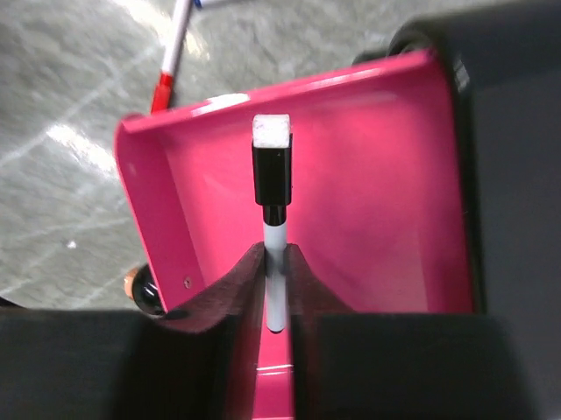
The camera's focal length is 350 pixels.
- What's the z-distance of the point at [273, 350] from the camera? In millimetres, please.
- Around 204 mm.
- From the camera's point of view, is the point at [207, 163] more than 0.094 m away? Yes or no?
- Yes
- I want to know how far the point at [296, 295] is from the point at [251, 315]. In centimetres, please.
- Looks like 2.2 cm.
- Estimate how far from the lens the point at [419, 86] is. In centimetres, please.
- Looks like 14.8 cm.
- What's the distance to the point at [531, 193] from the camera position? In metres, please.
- Estimated at 0.125 m.
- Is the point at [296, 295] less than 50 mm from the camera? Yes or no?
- No
